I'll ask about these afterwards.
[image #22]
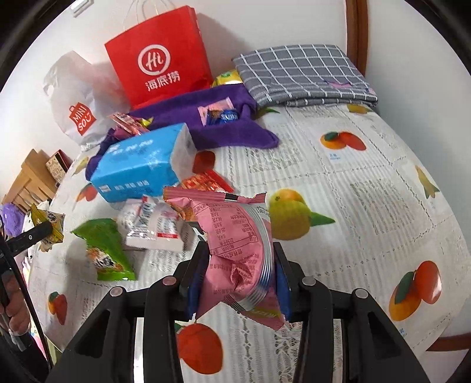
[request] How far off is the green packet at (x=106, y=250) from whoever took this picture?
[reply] Around 0.151 m.
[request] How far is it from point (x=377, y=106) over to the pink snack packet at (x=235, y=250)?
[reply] 0.630 m or so.
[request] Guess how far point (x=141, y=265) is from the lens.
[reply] Approximately 0.175 m.
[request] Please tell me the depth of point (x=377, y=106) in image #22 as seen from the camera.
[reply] 0.397 m.
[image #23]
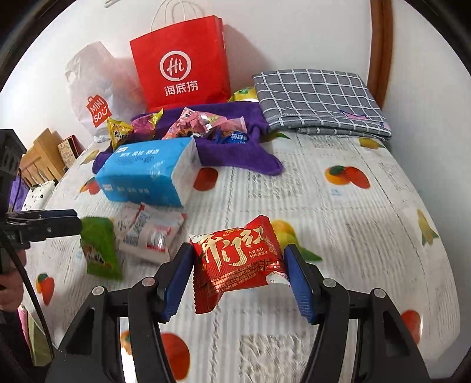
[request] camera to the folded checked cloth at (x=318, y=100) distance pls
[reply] The depth is 0.369 m.
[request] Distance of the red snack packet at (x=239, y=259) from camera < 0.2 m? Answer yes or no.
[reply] Yes.
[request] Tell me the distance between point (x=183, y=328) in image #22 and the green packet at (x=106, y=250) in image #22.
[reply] ~0.113 m
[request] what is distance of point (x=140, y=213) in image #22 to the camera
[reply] Approximately 0.200 m.
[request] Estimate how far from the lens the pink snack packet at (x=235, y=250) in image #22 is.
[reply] Close to 0.087 m.
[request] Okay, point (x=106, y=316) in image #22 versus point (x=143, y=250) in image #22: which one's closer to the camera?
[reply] The closer one is point (x=106, y=316) in image #22.
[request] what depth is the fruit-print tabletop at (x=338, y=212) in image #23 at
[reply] Looks like 0.208 m.
